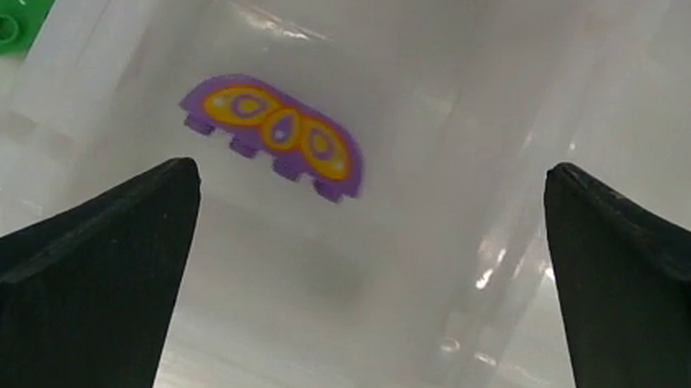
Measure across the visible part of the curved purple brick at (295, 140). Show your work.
True span ≈ 6.1 cm
Edges: (193, 88), (362, 175)
Span in the image = sqrt((362 - 193)^2 + (175 - 88)^2) = 190 px
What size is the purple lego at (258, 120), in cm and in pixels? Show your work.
True span ≈ 6.1 cm
Edges: (194, 88), (361, 174)
Span in the image = sqrt((361 - 194)^2 + (174 - 88)^2) = 188 px
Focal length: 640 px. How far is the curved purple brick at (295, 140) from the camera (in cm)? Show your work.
Depth = focal length * true span / span in the image = 640 * 6.1 / 190 = 20.5 cm
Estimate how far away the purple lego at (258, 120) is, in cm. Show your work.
Depth = focal length * true span / span in the image = 640 * 6.1 / 188 = 20.8 cm
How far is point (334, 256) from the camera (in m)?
0.24
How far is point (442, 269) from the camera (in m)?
0.25
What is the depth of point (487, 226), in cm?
17.2
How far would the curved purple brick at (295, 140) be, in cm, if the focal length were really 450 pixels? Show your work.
Depth = focal length * true span / span in the image = 450 * 6.1 / 190 = 14.4 cm
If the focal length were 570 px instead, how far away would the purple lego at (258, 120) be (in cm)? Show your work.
Depth = focal length * true span / span in the image = 570 * 6.1 / 188 = 18.5 cm
